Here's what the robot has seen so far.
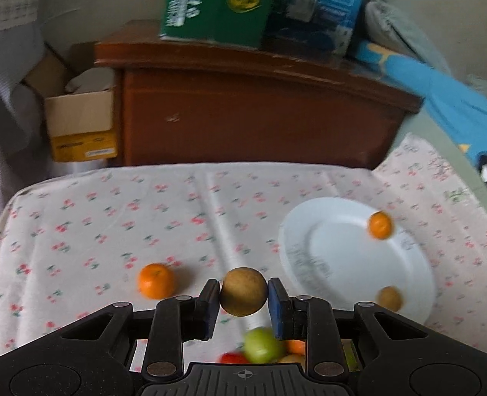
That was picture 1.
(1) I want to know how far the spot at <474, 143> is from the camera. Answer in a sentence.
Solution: The spot at <474, 143> lies at roughly 31.8 centimeters from the camera.
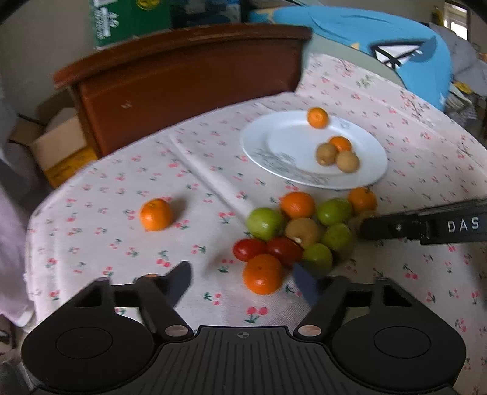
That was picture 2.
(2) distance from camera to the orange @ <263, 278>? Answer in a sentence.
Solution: In this image, the depth of the orange @ <263, 278> is roughly 15.1 centimeters.
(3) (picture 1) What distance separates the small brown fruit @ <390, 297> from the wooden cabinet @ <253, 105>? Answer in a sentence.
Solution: The wooden cabinet @ <253, 105> lies at a distance from the small brown fruit @ <390, 297> of about 28.2 centimeters.
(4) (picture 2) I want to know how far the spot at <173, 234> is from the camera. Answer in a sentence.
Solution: The spot at <173, 234> appears at a camera distance of 20.8 centimeters.
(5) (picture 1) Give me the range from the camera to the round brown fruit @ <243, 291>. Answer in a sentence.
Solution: The round brown fruit @ <243, 291> has a depth from the camera of 13.3 centimeters.
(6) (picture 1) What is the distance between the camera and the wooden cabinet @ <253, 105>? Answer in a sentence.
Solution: The camera depth at the wooden cabinet @ <253, 105> is 36.2 centimeters.
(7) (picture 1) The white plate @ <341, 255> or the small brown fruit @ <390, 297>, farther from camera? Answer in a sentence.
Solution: Of the pair the white plate @ <341, 255> and the small brown fruit @ <390, 297>, the one farther out is the white plate.
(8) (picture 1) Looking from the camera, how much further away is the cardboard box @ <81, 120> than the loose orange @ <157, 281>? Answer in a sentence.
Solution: The front-to-back separation from the loose orange @ <157, 281> back to the cardboard box @ <81, 120> is 19.5 centimeters.
